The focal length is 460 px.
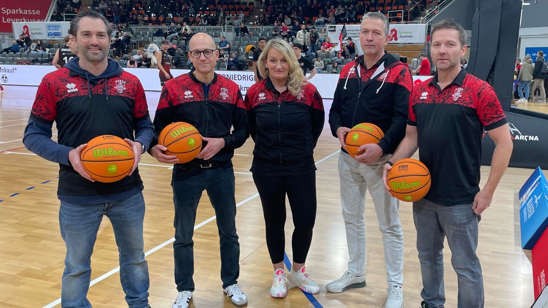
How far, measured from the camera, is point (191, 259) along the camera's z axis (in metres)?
3.05

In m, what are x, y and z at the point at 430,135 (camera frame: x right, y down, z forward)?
(0.85, -0.10, 2.47)

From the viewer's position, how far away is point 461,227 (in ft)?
8.06

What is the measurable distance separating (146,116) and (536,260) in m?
3.17

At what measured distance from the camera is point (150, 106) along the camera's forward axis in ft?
41.2

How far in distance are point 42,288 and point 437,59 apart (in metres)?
3.08

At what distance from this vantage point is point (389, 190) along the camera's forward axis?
8.66ft

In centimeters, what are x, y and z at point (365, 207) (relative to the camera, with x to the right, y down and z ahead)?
(106, 61, 527)

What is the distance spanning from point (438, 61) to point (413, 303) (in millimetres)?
1690

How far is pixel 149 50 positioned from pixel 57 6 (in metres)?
16.1

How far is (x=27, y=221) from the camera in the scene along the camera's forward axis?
4738mm

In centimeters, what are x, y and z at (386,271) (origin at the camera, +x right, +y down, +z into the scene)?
(88, 92, 358)

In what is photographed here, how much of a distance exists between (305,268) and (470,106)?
1820 mm

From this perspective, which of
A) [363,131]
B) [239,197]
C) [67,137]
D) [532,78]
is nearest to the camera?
[67,137]

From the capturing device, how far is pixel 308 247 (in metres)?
3.28

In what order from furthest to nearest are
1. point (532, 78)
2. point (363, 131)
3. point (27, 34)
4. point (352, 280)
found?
point (27, 34), point (532, 78), point (352, 280), point (363, 131)

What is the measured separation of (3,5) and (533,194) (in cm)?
3103

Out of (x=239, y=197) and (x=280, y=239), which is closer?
(x=280, y=239)

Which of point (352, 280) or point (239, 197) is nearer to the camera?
point (352, 280)

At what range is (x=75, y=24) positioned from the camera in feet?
7.70

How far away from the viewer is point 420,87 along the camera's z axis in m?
2.57

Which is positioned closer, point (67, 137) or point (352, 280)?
point (67, 137)

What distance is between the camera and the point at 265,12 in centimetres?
2397
